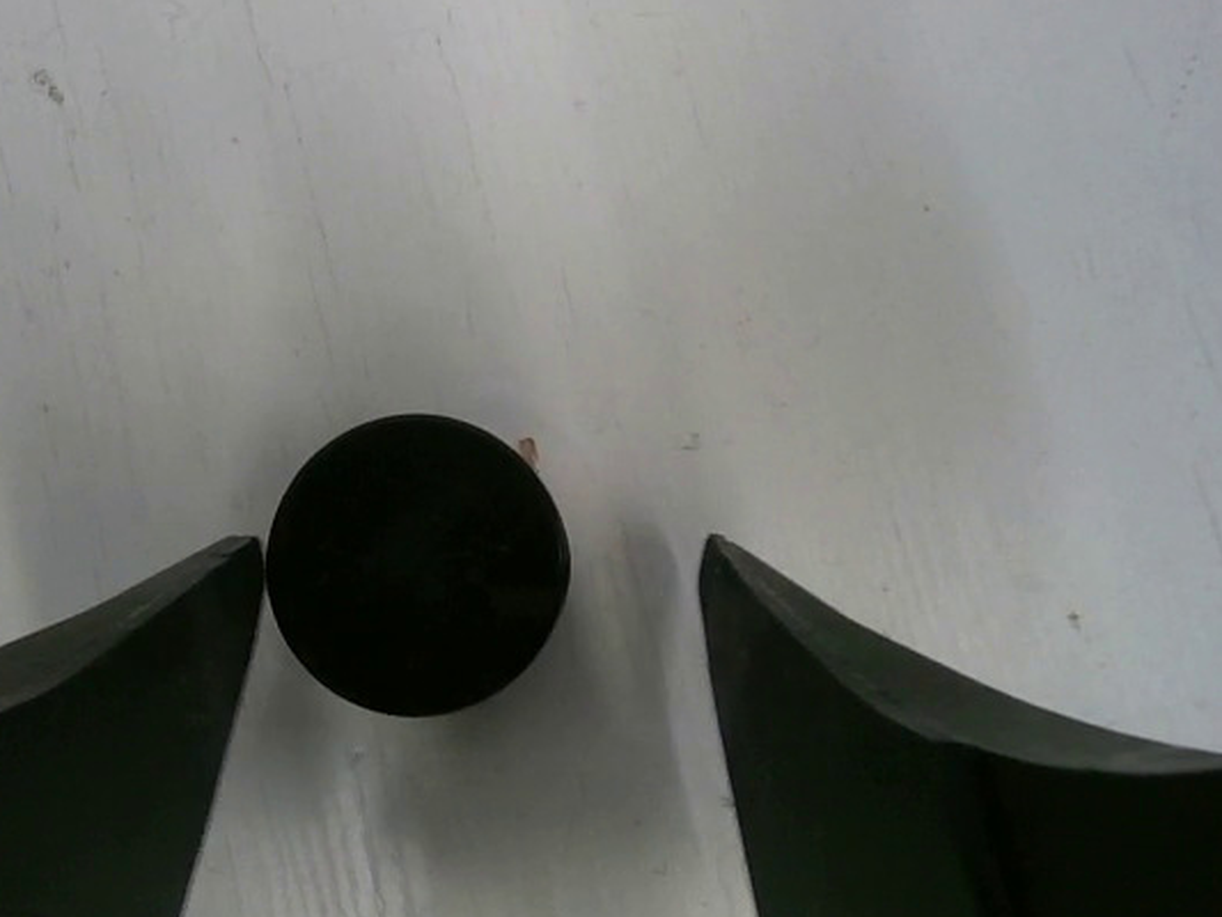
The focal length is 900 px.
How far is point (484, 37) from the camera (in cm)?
17.1
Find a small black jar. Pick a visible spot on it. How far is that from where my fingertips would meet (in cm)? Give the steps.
Where the fingertips would meet: pixel (478, 563), depth ~ 14.9 cm
Small black jar: pixel (420, 565), depth ~ 13.1 cm
Ahead = object depth - fingertip depth = 13.1 - 14.9 = -1.8 cm
Right of the fingertips ~ -0.8 cm
Down from the fingertips ~ -0.2 cm
Total distance = sqrt(ahead**2 + right**2 + down**2) = sqrt((-1.8)**2 + (-0.8)**2 + (-0.2)**2) = 2.0 cm
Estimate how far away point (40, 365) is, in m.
0.17
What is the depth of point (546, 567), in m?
0.13
